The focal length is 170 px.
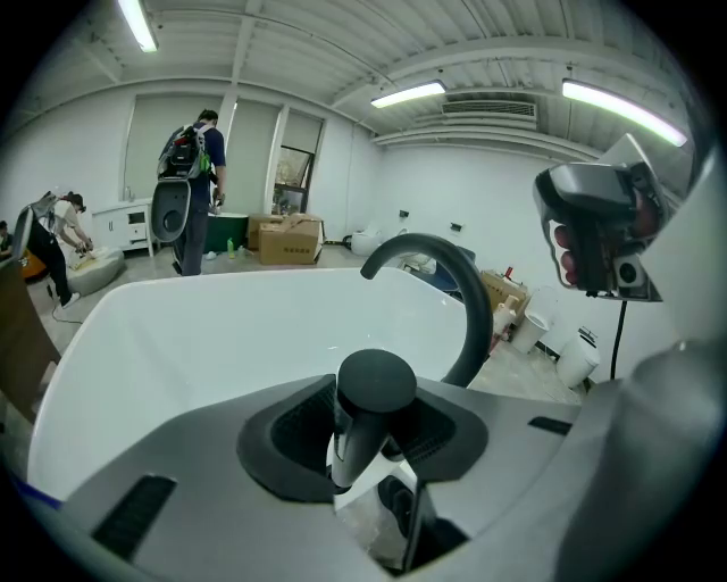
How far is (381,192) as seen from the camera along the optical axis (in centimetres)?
347.0

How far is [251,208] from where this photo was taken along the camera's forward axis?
8.248 ft

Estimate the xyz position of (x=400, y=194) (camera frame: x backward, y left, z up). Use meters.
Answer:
(-3.119, -0.856, 1.987)

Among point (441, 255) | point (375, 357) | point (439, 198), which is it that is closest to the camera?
point (375, 357)

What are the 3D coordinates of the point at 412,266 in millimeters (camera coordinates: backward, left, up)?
(-3106, -1032, 503)

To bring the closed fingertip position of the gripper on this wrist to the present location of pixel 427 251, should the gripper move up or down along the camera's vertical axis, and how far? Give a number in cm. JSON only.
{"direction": "up", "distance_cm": 9.7}

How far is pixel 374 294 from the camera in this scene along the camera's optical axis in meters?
1.01

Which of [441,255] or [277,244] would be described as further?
[277,244]

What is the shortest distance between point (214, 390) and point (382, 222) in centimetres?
381.8

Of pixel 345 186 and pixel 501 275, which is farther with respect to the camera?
pixel 345 186

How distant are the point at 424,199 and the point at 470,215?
91.2 centimetres

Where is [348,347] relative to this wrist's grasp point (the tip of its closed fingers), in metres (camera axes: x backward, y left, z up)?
(-0.884, 0.067, -0.270)

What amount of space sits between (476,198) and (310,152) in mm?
2963

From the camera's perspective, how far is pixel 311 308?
0.79 meters

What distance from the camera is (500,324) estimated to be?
14.44 inches

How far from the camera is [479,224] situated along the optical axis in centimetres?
215.3

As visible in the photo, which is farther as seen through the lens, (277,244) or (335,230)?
(335,230)

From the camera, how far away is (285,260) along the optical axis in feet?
6.78

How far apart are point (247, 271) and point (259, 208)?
1576mm

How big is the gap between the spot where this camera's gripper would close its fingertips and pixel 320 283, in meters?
0.70

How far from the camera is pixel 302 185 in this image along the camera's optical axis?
9.508 ft

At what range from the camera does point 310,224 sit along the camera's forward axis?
2.03 metres

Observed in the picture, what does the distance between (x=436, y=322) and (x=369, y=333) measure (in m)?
0.43

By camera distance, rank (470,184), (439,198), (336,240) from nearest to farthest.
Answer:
(470,184) → (439,198) → (336,240)

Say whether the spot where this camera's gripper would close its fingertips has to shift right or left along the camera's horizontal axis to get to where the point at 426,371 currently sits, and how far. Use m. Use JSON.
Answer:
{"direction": "right", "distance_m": 0.373}

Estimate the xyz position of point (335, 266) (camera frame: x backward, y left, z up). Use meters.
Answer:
(-2.521, 0.334, 0.400)

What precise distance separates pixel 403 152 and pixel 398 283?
337.8 centimetres
